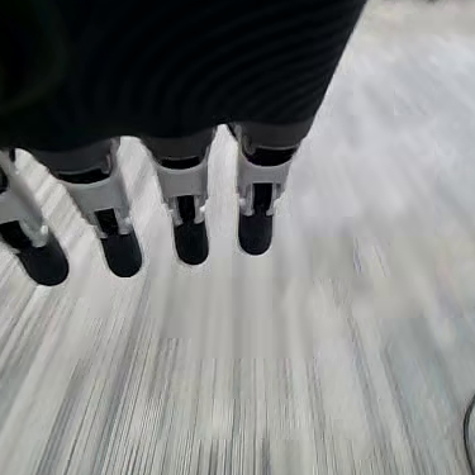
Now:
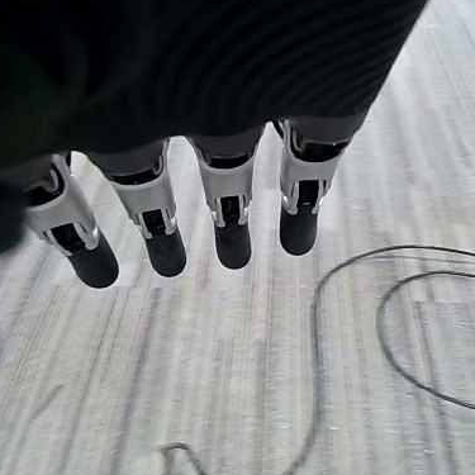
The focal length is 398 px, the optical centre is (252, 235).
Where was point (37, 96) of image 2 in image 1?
on the gripper
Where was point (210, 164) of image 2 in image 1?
on the gripper
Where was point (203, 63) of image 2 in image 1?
on the gripper
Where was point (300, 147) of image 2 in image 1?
on the gripper
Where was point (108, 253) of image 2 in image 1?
on the gripper
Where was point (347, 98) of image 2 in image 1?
on the gripper
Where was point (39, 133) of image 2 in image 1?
on the gripper
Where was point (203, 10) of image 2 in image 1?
on the gripper
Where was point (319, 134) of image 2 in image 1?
on the gripper
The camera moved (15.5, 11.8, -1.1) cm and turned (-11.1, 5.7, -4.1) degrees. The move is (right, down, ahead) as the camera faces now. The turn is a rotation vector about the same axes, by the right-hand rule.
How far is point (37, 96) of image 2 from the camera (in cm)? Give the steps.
Match in image 1: it moves with the camera, so can't triangulate
Estimated depth ≈ 4.7 cm
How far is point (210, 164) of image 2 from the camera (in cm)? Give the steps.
Match in image 1: it moves with the camera, so can't triangulate
Estimated depth ≈ 11.6 cm
